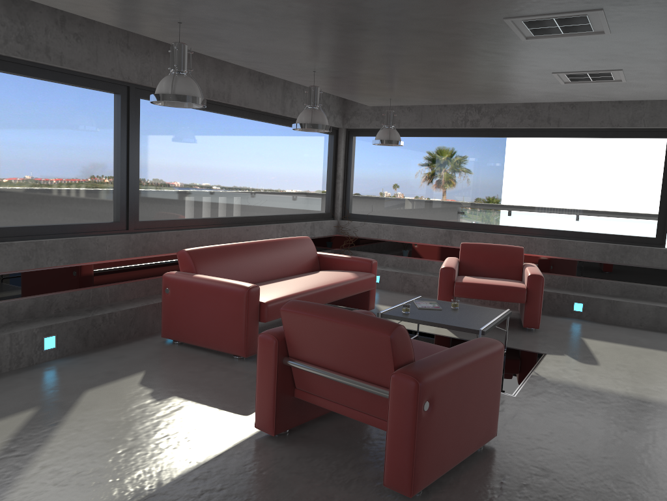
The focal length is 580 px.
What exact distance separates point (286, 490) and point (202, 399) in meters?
1.36

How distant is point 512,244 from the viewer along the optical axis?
815 centimetres

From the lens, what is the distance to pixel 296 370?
11.6 ft

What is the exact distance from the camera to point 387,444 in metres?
2.97

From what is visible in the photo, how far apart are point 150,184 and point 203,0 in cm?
302

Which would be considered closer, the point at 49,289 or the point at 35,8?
the point at 35,8

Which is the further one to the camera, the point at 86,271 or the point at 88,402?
the point at 86,271

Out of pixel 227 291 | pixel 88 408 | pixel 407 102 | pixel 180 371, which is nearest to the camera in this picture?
pixel 88 408

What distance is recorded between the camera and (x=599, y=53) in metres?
4.33

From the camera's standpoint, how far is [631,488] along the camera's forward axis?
319 centimetres

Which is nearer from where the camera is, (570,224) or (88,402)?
(88,402)

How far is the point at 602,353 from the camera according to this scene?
19.2 feet

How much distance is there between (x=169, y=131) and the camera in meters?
6.32

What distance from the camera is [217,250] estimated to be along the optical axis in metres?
5.84

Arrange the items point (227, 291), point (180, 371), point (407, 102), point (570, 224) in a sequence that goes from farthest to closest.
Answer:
point (570, 224) → point (407, 102) → point (227, 291) → point (180, 371)

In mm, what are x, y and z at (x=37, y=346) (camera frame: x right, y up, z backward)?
(-2411, -782, -4705)

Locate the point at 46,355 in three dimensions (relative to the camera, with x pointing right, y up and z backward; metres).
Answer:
(-2.38, -0.87, -4.79)

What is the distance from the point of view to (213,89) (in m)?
6.64

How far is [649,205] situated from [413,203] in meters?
3.24

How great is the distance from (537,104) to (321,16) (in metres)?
5.05

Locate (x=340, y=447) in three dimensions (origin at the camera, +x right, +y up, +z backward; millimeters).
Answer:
(45, -1192, -3506)

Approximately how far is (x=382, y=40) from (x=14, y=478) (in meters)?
3.60

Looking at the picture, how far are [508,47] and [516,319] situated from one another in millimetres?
3876
